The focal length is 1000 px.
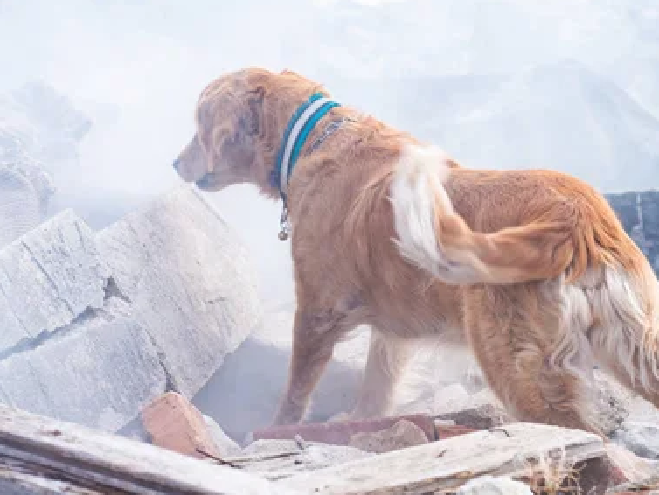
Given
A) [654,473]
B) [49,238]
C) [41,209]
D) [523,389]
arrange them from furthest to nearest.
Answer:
[41,209] > [49,238] > [523,389] > [654,473]

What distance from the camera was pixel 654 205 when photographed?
6.89 m

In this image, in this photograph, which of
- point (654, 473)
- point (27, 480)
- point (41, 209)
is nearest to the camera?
point (27, 480)

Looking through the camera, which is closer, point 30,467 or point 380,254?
point 30,467

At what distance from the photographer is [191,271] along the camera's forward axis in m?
5.58

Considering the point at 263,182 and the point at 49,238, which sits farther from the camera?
the point at 263,182

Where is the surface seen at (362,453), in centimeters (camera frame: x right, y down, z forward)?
(11, 70, 344)

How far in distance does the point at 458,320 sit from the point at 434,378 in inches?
65.3

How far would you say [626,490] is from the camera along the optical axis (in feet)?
9.00

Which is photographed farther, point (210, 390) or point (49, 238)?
point (210, 390)

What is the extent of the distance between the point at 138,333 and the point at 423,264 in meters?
1.99

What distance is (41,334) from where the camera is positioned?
4.26 metres

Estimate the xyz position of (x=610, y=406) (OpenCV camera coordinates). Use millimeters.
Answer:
(1152, 651, 4188)

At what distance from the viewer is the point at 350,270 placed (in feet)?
15.3

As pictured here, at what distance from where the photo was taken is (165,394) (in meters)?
4.19

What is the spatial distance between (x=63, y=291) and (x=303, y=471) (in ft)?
6.21

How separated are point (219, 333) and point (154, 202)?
0.82 m

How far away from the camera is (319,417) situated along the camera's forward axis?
5.52 meters

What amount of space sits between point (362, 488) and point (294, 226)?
250cm

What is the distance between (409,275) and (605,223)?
1.01 m

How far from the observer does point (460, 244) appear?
3157 millimetres

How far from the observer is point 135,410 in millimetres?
4523

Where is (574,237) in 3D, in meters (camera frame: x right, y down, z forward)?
(0.85, -0.04, 3.55)
